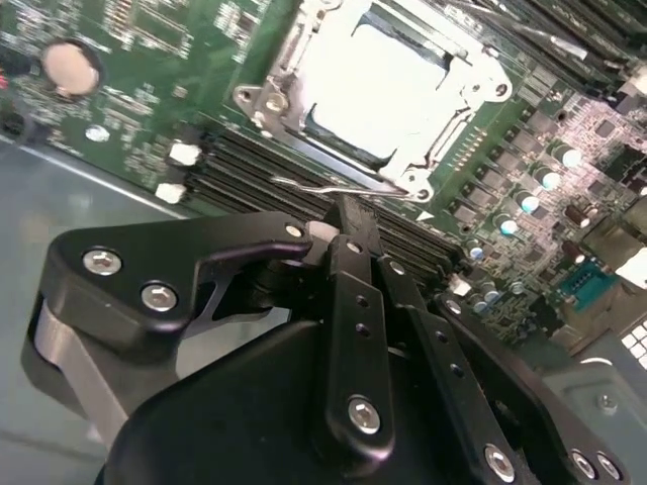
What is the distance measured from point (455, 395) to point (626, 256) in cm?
16.1

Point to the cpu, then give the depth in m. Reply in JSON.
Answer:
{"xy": [376, 84], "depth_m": 0.163}

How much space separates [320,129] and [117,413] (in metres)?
0.14

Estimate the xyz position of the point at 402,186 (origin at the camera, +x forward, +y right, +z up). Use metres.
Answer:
(0.189, 0.038, 0.025)

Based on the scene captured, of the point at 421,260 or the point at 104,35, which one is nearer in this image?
the point at 104,35

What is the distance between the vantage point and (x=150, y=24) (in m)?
0.16

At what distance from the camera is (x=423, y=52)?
0.16m

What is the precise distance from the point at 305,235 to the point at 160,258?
0.152 ft

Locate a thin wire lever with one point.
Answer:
(335, 189)

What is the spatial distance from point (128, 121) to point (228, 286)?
11.2 cm

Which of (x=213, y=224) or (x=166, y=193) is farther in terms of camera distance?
(x=166, y=193)

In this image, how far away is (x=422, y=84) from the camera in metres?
0.16

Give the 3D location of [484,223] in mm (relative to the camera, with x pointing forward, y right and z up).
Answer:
(207, 84, 8)

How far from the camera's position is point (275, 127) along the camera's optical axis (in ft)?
0.58

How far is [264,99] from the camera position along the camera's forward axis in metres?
0.17

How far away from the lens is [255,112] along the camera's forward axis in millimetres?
173

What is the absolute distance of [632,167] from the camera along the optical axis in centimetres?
18.2

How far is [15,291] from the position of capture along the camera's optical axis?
240 mm

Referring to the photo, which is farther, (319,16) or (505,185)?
(505,185)
